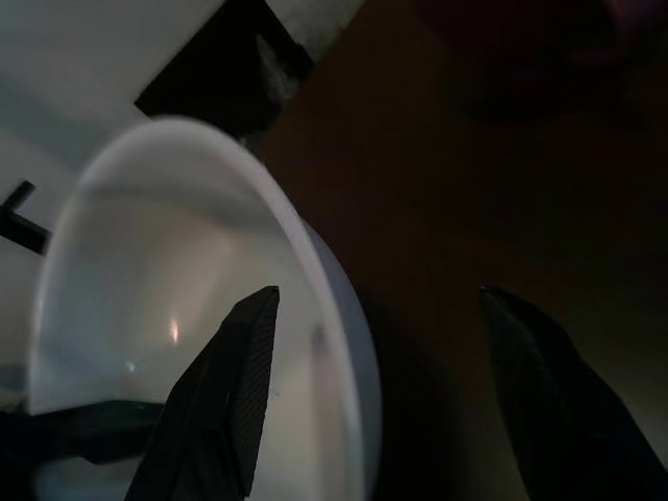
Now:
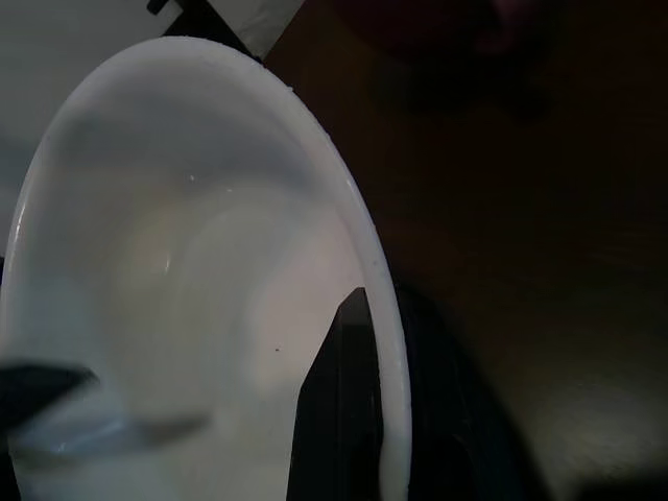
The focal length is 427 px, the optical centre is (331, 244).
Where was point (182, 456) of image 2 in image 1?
hidden
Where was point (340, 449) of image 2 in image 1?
on the gripper
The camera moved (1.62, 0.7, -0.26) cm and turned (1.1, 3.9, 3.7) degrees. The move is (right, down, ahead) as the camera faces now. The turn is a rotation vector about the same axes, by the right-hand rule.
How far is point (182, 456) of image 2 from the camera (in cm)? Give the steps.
Match in image 1: hidden, so can't triangulate
Estimated depth ≈ 14.5 cm
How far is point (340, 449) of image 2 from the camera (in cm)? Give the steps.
Match in image 1: it moves with the camera, so can't triangulate
Estimated depth ≈ 6.3 cm
